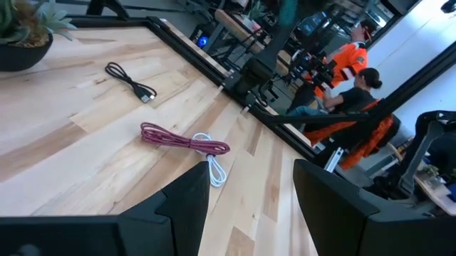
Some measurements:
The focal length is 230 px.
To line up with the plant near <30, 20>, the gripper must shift left.
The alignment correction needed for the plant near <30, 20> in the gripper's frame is 26 centimeters left and 9 centimeters up.
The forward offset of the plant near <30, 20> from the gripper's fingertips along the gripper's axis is 21 centimeters.
